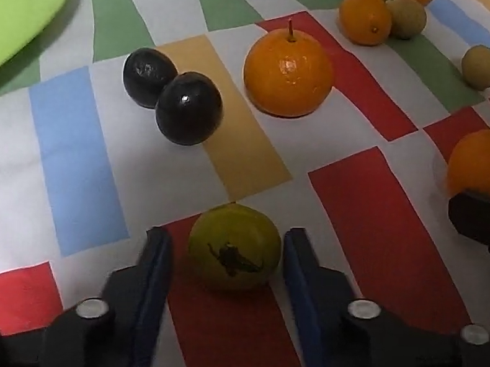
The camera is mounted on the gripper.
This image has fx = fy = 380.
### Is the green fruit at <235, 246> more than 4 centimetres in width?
No

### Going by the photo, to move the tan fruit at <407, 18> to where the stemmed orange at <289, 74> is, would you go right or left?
Left

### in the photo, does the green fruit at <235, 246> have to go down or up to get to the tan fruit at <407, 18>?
Up

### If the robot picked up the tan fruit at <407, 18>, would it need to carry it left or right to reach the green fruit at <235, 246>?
Left

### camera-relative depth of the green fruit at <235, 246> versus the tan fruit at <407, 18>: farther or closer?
Closer

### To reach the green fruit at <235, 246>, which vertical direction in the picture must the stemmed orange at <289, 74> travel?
Down

